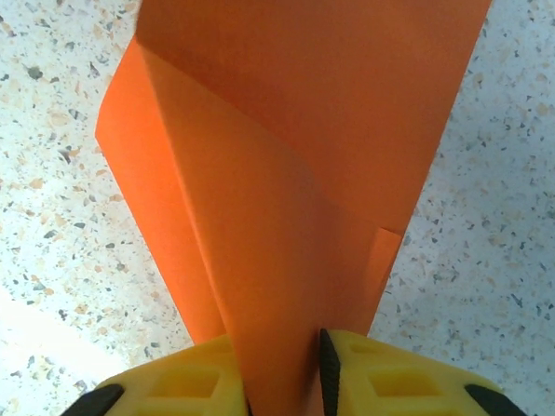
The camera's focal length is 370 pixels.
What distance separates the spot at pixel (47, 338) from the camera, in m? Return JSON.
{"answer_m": 0.100}

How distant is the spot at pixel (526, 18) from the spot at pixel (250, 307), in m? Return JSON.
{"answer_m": 0.128}

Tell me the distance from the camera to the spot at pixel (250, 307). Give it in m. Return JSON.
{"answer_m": 0.078}

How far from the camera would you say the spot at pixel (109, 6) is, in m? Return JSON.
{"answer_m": 0.105}

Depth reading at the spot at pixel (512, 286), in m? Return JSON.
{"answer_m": 0.114}

